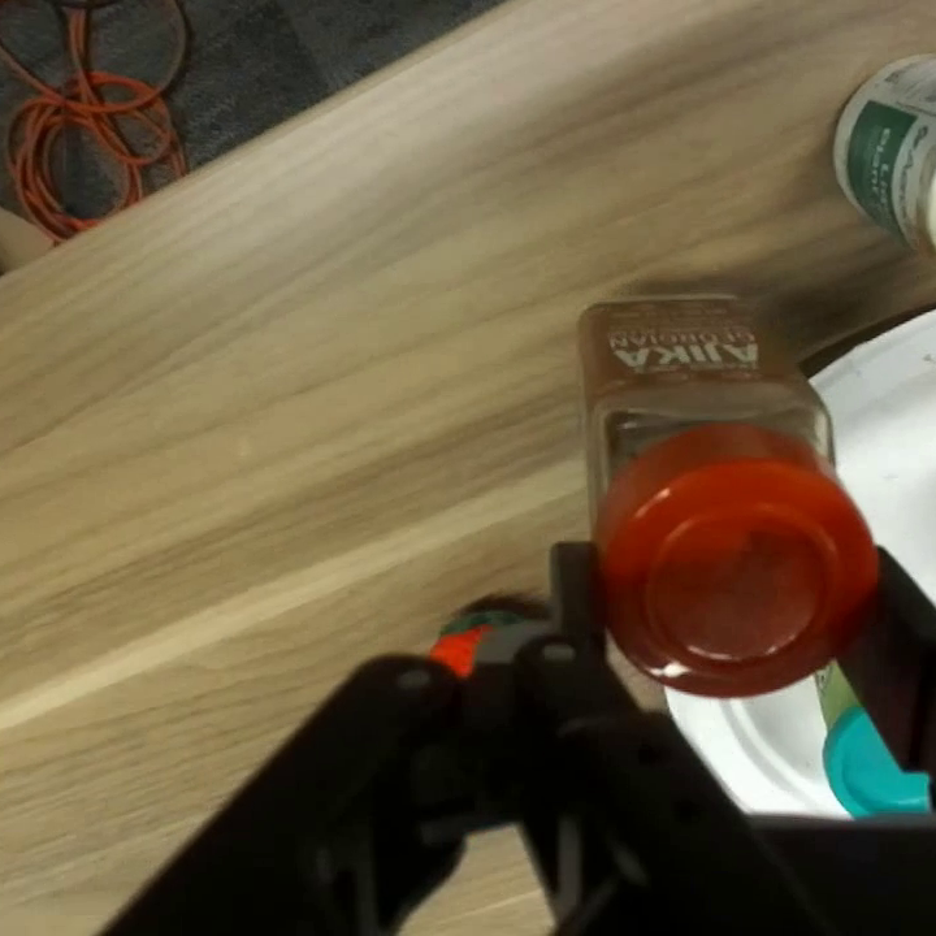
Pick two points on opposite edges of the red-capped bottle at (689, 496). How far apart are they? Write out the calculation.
Physical span ≈ 3.8 cm
Opposite edges: (593, 511), (835, 476)
Span in pixels = sqrt((835 - 593)^2 + (511 - 476)^2) = 245 px
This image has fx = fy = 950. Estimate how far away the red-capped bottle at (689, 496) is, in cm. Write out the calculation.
Distance from the camera = focal length * physical span / span in pixels = 950 * 3.8 / 245 = 14.7 cm
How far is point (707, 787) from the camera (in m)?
0.092
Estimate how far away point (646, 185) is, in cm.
25.5
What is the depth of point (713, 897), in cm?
7.5
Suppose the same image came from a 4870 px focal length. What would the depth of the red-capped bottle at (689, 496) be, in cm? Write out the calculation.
Distance from the camera = focal length * physical span / span in pixels = 4870 * 3.8 / 245 = 75.5 cm
